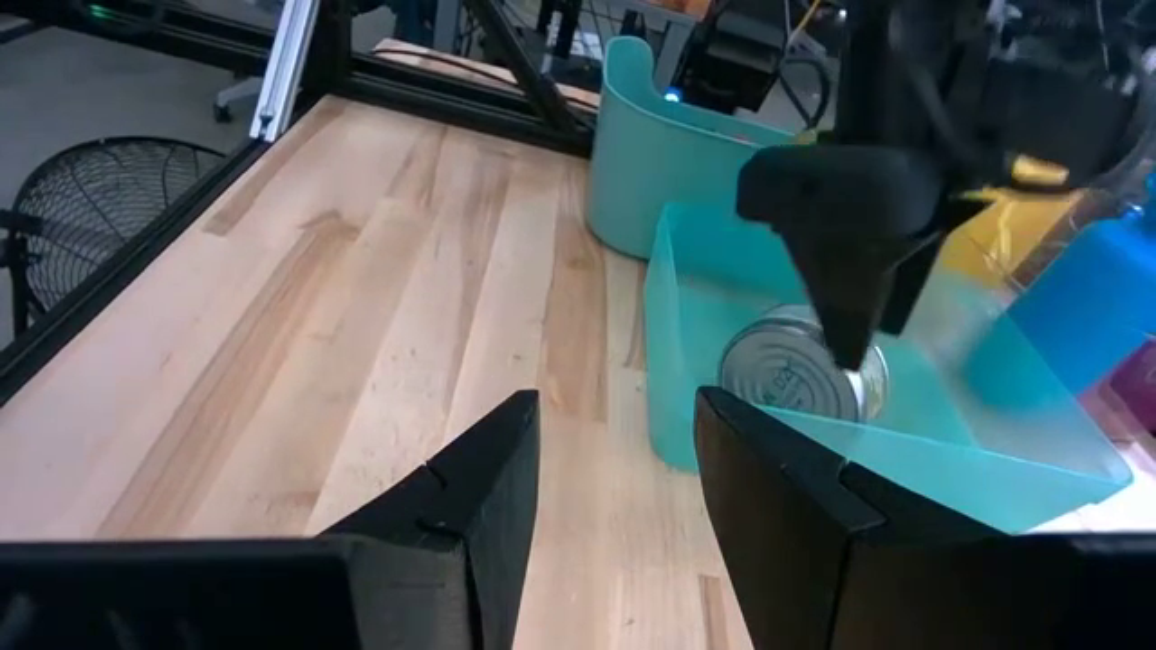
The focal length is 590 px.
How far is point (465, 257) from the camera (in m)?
0.414
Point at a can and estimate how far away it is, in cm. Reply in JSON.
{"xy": [781, 372], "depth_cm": 31.3}
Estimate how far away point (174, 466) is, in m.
0.252
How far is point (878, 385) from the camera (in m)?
0.304
